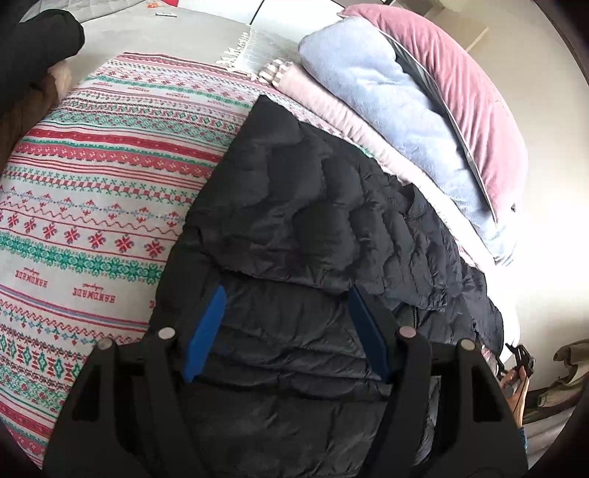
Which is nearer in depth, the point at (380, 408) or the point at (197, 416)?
the point at (197, 416)
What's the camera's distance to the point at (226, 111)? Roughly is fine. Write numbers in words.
thirty-two centimetres
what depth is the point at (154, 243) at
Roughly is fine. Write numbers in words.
eighteen centimetres
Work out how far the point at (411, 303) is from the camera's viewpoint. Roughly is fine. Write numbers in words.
twenty-six centimetres
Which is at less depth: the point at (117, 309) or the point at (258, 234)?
the point at (117, 309)
